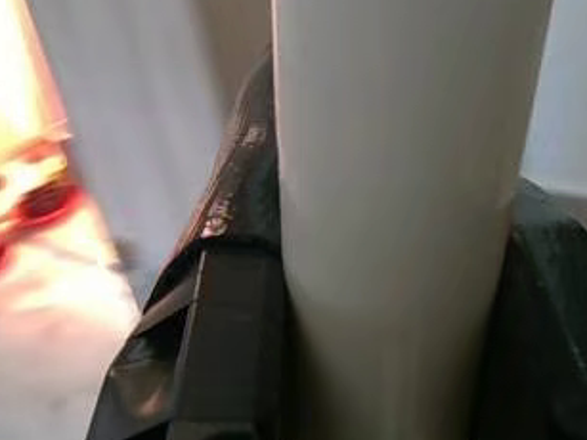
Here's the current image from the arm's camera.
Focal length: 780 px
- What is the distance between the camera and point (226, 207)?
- The depth of point (226, 207) is 72 millimeters.
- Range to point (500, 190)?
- Measured from the camera, point (500, 190) is 66 millimeters away.
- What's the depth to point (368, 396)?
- In this image, the depth of point (368, 396) is roughly 77 millimeters.
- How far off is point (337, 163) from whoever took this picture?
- In this image, the depth of point (337, 163) is roughly 62 millimeters.
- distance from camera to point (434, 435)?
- The depth of point (434, 435) is 81 millimeters.
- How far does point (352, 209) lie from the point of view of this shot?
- From the viewpoint of this photo, point (352, 209) is 64 millimeters away.
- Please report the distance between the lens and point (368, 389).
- Seen from the camera, point (368, 389) lies at a depth of 76 millimeters.
